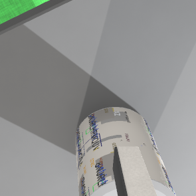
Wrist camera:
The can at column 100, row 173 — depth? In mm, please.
~295 mm
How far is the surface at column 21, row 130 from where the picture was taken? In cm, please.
~37.7 cm
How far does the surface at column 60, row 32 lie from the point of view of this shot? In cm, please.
~33.5 cm
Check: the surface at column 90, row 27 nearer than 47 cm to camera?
Yep
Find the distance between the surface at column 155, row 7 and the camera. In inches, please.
~13.1 in
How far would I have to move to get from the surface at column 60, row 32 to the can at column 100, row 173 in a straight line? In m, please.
~0.123 m
